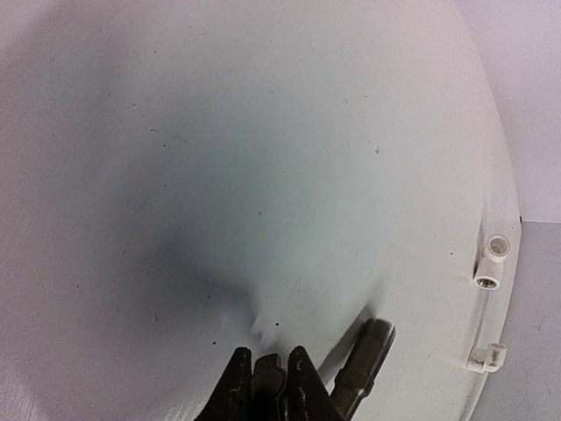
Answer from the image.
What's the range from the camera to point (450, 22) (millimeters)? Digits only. 285
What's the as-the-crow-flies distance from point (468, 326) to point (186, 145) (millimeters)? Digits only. 412
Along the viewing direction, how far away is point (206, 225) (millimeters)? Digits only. 102
